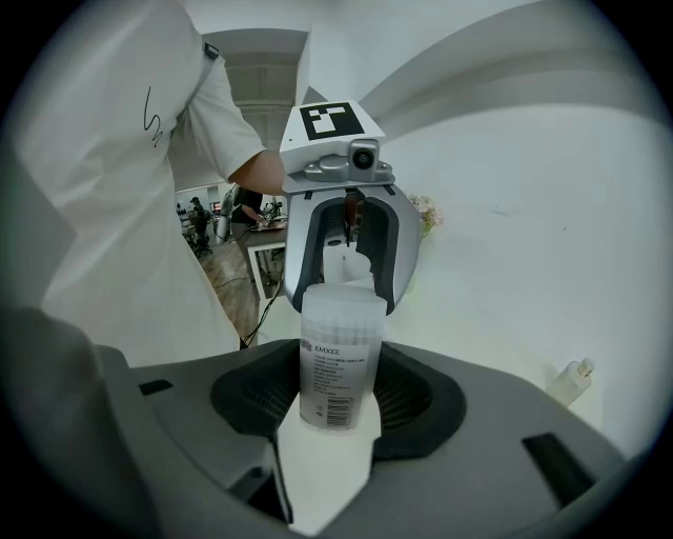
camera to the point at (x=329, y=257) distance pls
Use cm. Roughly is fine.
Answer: 102cm
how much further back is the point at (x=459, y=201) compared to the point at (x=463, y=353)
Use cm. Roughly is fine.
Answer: 13cm
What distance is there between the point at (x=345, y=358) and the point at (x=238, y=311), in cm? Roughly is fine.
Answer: 235cm
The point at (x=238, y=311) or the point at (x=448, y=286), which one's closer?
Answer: the point at (x=448, y=286)
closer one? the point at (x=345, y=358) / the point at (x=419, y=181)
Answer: the point at (x=345, y=358)
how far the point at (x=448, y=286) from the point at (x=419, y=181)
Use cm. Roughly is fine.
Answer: 40cm
